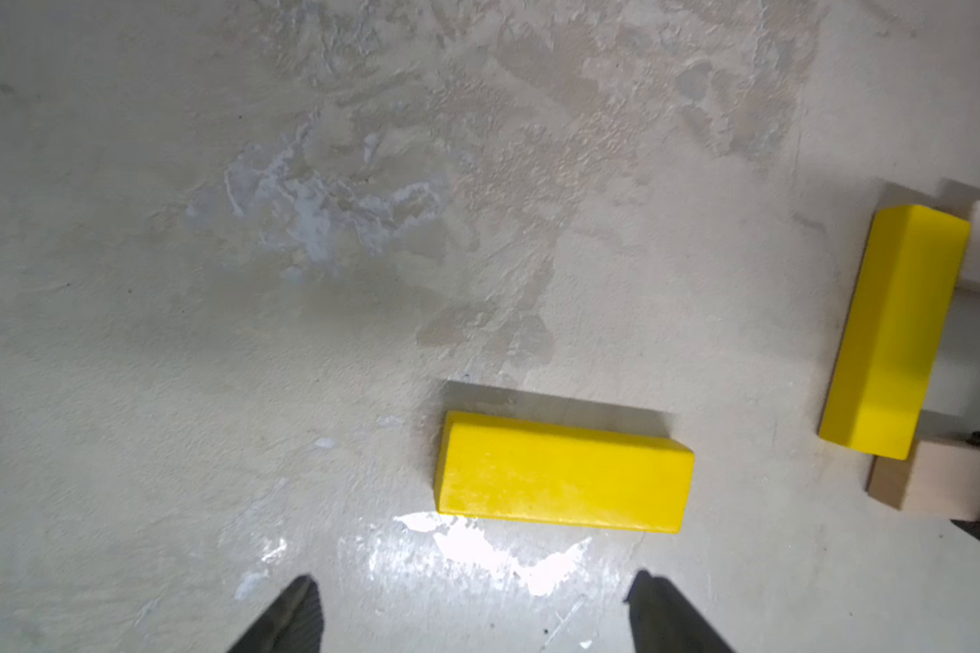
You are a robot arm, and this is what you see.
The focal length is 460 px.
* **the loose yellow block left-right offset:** Right 1.0 in
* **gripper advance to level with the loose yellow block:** 2.3 in
